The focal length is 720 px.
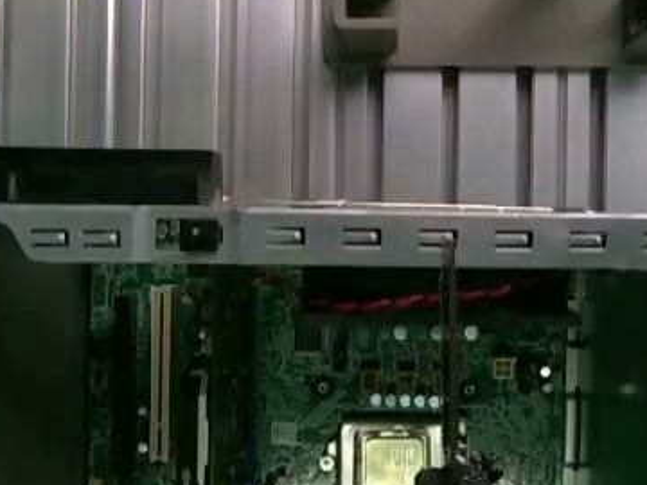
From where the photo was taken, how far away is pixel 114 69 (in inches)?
15.29

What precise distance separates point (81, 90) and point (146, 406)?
16.9 cm

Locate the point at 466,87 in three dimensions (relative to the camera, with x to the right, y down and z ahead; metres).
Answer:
(0.076, -0.082, 0.370)

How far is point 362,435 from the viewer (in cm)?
36.4

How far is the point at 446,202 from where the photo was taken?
1.227ft

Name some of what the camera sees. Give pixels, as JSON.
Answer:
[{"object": "ram", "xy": [446, 335]}]

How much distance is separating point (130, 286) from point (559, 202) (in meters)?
0.23

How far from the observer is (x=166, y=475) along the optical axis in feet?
1.23

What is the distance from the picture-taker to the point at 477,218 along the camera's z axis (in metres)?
0.20

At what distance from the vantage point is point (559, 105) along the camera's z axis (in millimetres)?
366

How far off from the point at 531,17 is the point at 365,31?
0.09 meters

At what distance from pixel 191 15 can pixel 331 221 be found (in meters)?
0.22

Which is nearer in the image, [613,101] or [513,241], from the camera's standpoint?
[513,241]

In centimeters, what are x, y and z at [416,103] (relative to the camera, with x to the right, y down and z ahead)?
(4.9, -7.4, 37.3)

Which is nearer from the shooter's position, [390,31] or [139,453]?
[390,31]

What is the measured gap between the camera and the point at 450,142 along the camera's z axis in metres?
0.37

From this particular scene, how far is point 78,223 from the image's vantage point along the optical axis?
0.704ft

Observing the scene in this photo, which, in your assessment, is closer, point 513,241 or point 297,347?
point 513,241
